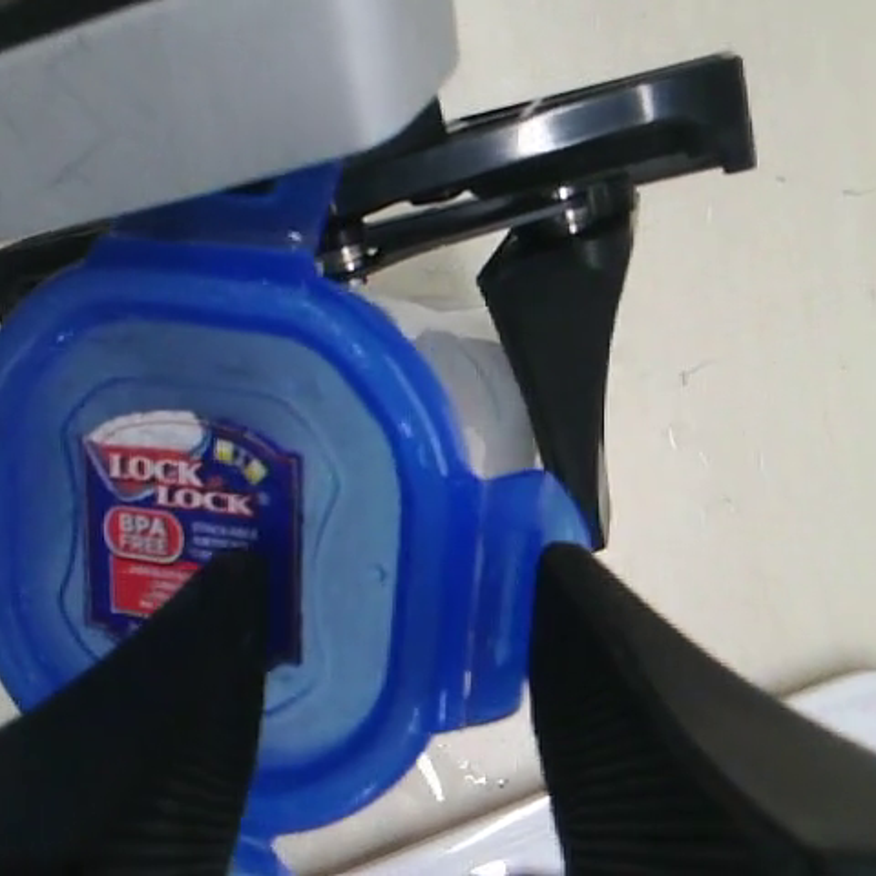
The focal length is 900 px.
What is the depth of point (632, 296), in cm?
30.1
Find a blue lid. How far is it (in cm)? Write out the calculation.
Position in the image: (187, 400)
Edges: (55, 280), (412, 762)
Apparent span = sqrt((412 - 55)**2 + (762 - 280)**2) = 600 px
Physical span ~ 7.6 cm
Distance from the camera = focal length * physical span / apparent span = 900 * 7.6 / 600 = 11.4 cm
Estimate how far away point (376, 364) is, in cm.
10.6
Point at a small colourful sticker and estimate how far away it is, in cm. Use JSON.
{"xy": [187, 488], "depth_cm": 11.5}
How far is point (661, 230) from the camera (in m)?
0.302
